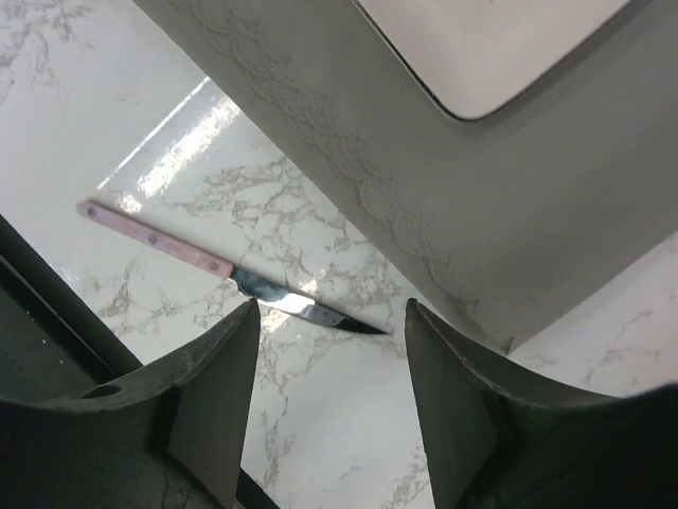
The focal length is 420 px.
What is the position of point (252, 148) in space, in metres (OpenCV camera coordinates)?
(-0.056, -0.071, 0.276)

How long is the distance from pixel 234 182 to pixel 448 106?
0.145m

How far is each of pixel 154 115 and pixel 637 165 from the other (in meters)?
0.312

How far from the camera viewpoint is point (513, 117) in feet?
0.830

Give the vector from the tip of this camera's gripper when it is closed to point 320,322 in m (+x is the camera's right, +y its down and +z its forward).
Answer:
(-0.010, 0.027, 0.146)

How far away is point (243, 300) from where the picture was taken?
0.297 metres

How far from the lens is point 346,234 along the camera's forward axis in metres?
0.283

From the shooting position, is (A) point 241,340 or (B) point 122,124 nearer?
(A) point 241,340

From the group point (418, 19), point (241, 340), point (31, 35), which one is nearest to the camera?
point (241, 340)

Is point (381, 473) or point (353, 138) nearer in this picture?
point (353, 138)

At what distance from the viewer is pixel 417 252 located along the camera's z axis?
0.890 ft

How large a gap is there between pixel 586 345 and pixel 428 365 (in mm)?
233

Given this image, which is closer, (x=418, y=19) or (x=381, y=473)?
(x=418, y=19)

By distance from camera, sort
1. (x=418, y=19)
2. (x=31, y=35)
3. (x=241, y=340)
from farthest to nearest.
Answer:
(x=31, y=35)
(x=418, y=19)
(x=241, y=340)

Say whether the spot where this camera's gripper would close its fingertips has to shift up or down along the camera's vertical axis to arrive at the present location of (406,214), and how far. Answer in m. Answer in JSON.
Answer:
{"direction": "up", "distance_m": 0.047}

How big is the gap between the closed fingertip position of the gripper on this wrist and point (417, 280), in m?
0.138

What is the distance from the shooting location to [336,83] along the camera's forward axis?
0.839 ft

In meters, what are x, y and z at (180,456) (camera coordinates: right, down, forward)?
(-0.028, 0.036, 0.074)

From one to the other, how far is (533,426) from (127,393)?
6.5cm

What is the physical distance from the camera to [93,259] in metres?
0.298

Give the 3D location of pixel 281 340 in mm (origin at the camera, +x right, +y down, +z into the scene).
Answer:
(-41, 62, 301)

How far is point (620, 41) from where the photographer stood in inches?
9.54

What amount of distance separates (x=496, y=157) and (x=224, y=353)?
21.9 centimetres

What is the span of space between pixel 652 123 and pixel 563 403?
0.871ft

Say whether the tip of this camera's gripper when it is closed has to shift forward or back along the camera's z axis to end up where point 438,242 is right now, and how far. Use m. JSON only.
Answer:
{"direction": "forward", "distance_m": 0.121}

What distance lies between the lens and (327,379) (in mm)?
305

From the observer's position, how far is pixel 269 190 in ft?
0.921
